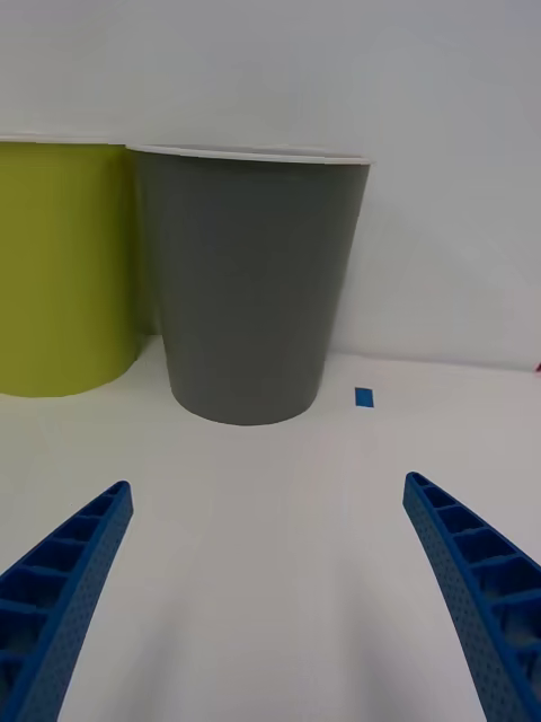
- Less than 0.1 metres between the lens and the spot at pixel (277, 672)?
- no
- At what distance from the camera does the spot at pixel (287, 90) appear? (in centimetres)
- 44.0 centimetres
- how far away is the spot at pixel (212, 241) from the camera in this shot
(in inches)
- 12.6 inches
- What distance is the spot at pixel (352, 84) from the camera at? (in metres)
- 0.432 metres
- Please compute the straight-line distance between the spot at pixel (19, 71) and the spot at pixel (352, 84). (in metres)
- 0.342 metres
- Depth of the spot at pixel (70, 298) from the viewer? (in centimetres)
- 39.1 centimetres
